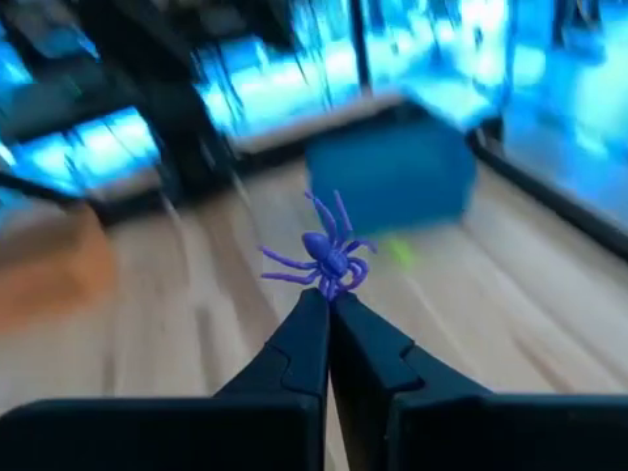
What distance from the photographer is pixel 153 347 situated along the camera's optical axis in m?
0.435

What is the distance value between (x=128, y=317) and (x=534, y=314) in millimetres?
420

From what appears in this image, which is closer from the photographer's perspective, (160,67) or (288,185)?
(160,67)

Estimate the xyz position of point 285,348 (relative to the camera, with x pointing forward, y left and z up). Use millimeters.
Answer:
(73, 5, -19)

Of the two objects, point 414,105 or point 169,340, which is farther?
point 414,105

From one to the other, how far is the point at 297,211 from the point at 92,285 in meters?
0.274

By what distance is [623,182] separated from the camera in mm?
1800

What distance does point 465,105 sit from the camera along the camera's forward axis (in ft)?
8.326

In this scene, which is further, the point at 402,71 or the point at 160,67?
the point at 402,71

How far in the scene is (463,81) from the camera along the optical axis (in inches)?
110.30

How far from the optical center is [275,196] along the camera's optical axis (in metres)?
0.614

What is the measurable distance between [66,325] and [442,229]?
0.455 metres

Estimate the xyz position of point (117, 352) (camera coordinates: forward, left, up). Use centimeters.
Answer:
(43.9, 21.0, -12.4)

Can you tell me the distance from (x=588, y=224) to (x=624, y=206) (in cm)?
155.2

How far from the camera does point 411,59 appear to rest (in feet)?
10.692

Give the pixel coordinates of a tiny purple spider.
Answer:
(319,257)

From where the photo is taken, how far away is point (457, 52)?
3161 millimetres

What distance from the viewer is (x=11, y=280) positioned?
1.852 ft
